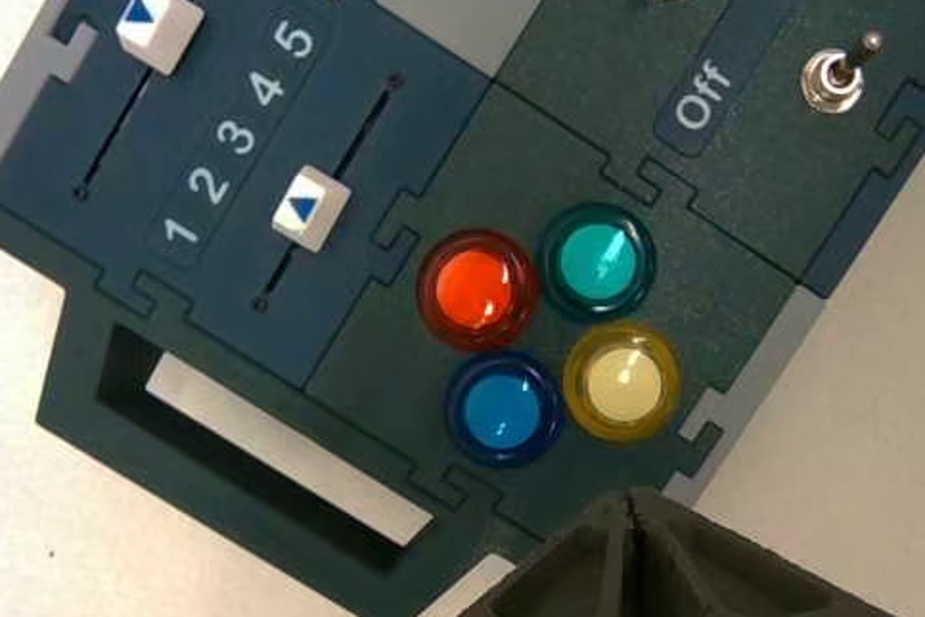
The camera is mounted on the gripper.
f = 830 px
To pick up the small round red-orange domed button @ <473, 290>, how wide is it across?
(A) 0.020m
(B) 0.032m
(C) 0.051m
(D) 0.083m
(B) 0.032m
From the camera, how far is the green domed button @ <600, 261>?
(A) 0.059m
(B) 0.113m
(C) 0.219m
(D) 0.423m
(C) 0.219m
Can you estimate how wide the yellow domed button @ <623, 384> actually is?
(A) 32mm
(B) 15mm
(A) 32mm
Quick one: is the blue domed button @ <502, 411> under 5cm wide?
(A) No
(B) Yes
(B) Yes
